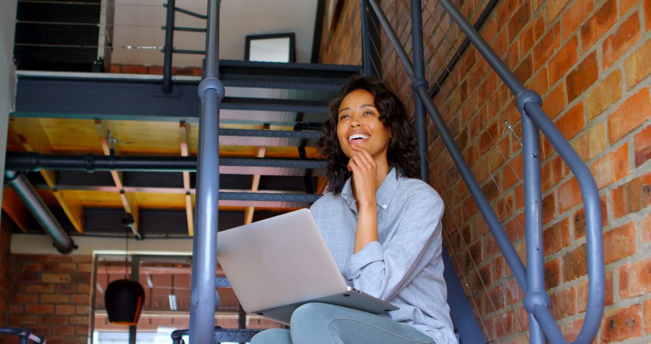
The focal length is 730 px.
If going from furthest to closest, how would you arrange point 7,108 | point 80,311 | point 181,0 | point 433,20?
point 80,311 → point 181,0 → point 7,108 → point 433,20

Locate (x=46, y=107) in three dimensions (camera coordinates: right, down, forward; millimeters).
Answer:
(-1596, -370, 4191)

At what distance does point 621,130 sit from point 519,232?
56cm

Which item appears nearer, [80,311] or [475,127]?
[475,127]

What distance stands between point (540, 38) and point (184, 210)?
5526mm

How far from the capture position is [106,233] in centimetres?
710

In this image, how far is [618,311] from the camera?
1.47 metres

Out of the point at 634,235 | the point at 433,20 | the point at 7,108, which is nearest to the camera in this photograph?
the point at 634,235

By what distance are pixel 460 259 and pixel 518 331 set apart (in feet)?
1.99

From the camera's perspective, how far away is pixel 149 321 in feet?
24.9

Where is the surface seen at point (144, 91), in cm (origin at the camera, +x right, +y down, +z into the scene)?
(-104, -46, 422)

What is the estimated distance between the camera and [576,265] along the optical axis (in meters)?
1.67

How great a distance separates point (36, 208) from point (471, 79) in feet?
14.6

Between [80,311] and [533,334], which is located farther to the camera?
[80,311]

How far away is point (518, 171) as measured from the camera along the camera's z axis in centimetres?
204

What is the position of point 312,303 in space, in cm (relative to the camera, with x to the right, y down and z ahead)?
(-3, 28, 155)

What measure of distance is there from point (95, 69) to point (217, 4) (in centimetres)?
182

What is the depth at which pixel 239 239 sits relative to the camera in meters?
1.71

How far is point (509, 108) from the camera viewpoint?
2121 mm

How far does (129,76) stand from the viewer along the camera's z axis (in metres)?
4.19

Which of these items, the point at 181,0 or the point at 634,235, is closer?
the point at 634,235

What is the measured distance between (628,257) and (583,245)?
0.20m

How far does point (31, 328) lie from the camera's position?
6820mm
